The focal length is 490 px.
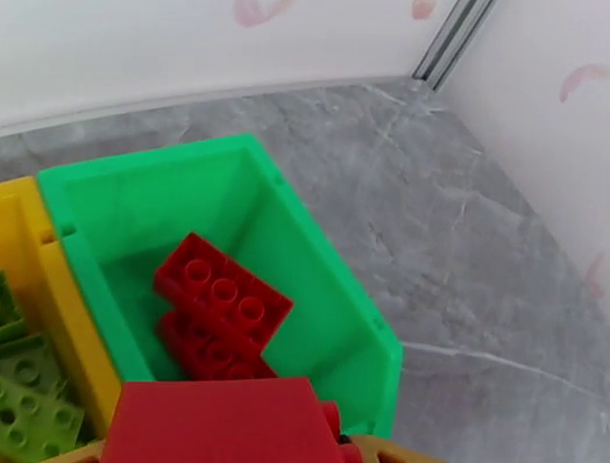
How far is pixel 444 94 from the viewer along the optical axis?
62.5 cm

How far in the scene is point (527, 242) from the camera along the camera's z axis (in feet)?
1.55

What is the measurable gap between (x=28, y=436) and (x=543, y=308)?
1.403 feet

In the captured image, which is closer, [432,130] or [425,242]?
[425,242]

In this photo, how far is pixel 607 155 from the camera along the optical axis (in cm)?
48.4

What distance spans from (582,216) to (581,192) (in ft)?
0.10

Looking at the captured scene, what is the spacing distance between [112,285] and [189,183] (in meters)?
0.07

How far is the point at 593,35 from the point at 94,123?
1.757 feet

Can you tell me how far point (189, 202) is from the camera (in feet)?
0.86

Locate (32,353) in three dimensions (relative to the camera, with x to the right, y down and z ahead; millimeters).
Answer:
(-131, 61, 205)

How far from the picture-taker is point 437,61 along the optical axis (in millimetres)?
596

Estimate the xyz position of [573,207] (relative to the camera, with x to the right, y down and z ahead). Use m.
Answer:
(0.338, -0.027, 0.533)

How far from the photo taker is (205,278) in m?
0.24

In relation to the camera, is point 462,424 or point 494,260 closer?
point 462,424

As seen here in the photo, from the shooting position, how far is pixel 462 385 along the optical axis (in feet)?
1.07

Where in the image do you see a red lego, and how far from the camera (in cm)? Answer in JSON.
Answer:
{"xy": [219, 462], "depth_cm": 6.7}

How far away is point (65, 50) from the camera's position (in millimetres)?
297

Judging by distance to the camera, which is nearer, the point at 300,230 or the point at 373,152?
the point at 300,230
